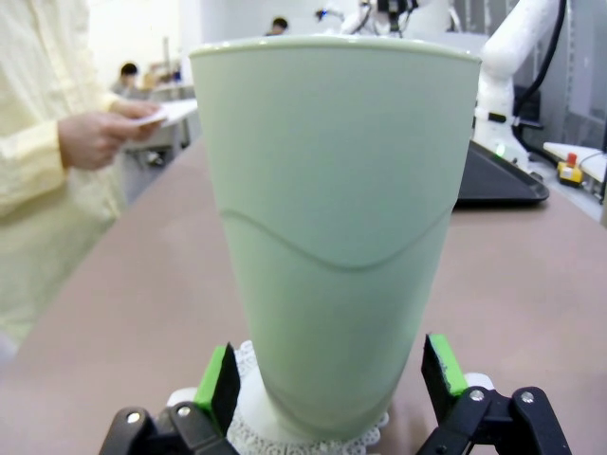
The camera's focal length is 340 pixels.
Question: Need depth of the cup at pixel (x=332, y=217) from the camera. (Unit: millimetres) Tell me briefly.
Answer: Along the camera's viewing axis, the cup at pixel (x=332, y=217) is 77 mm out.

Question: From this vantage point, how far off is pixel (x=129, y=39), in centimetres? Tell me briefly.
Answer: Looking through the camera, pixel (x=129, y=39) is about 351.8 cm away.

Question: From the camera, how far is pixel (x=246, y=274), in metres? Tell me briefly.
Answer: The range from the camera to pixel (x=246, y=274) is 0.102 m.

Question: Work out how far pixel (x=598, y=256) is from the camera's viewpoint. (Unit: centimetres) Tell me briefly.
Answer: Relative to the camera, pixel (x=598, y=256) sits at a depth of 26.5 cm.

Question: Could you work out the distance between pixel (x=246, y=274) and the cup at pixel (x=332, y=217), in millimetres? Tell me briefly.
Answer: distance from pixel (x=246, y=274) to the cup at pixel (x=332, y=217) is roughly 38 mm

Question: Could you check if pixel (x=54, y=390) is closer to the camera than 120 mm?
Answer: No

